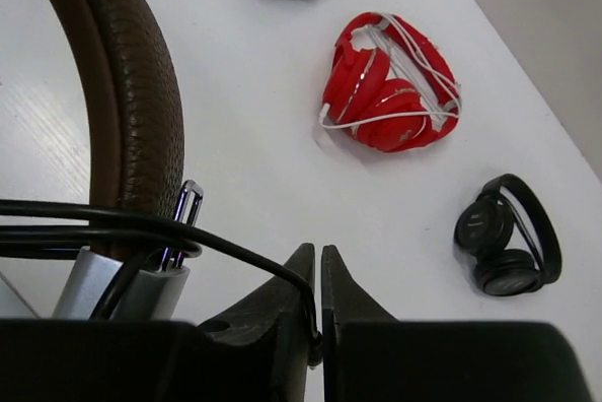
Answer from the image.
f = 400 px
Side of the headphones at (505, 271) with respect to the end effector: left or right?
right

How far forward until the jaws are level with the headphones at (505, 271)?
~14.8 cm

